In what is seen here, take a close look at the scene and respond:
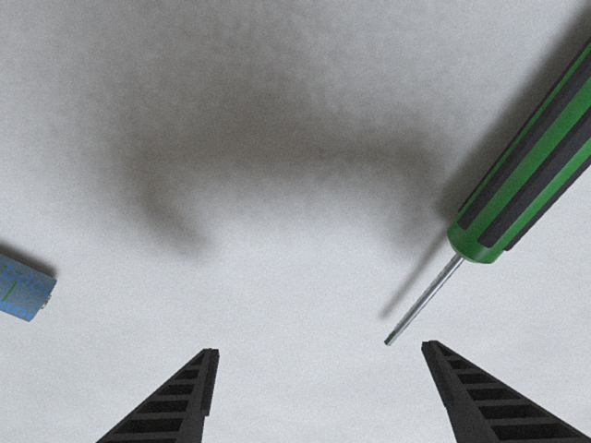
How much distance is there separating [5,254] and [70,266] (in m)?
0.024

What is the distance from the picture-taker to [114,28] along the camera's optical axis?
104 mm

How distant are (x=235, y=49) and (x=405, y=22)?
0.045 metres

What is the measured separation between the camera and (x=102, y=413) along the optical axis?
0.796 feet

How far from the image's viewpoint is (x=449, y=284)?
169 millimetres

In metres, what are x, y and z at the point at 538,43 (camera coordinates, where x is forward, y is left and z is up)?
(0.107, -0.065, 0.047)

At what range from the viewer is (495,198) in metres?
0.122

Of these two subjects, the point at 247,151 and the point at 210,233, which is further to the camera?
the point at 210,233

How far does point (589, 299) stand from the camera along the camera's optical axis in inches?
6.91

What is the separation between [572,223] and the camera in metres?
0.148

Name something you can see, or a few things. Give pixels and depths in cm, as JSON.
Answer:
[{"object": "screwdriver", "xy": [522, 178], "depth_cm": 11.5}]

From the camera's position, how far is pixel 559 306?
0.179 meters

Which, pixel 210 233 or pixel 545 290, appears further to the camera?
pixel 545 290

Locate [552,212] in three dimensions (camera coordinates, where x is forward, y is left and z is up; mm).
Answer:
(144, -92, 3)

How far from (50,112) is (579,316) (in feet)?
0.738

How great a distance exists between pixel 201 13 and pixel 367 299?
0.126 metres

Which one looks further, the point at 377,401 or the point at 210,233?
the point at 377,401

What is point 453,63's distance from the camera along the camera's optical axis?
110 mm
